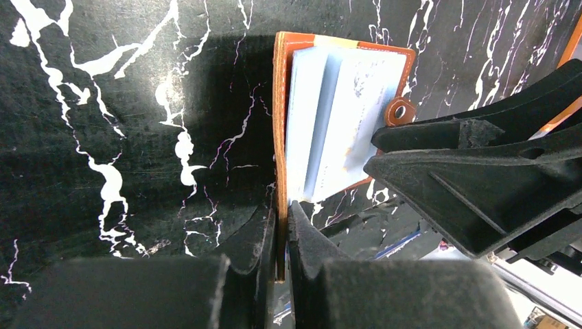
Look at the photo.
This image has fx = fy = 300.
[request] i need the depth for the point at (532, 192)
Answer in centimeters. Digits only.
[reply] 14.6
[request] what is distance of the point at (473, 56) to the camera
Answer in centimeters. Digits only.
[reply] 26.9
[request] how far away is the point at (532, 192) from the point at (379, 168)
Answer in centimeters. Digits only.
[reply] 7.4
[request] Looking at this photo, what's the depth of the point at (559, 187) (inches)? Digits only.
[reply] 5.3
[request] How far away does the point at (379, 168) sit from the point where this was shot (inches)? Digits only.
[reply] 6.9
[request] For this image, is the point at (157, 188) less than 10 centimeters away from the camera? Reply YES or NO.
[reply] NO
